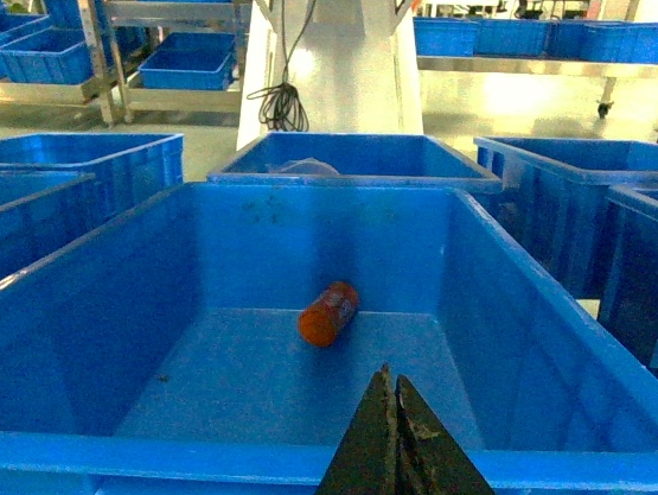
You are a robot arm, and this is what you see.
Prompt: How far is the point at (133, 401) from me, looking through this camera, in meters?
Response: That's 0.41 m.

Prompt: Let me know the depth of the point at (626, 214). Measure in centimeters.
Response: Roughly 52 cm.

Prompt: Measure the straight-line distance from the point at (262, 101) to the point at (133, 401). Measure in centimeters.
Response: Roughly 91 cm in a straight line.

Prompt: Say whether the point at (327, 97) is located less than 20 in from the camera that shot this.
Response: nope

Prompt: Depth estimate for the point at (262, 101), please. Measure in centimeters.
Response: Looks like 118 cm.

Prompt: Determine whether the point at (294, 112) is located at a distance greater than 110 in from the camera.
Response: nope

